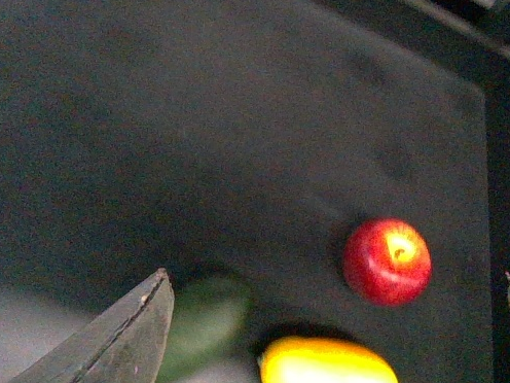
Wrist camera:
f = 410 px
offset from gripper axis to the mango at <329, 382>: 1.6cm to the right; 22.5cm down
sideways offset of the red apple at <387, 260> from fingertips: 7.3cm to the right
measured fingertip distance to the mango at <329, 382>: 25.9cm
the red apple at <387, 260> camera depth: 38.2cm
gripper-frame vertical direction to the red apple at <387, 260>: down
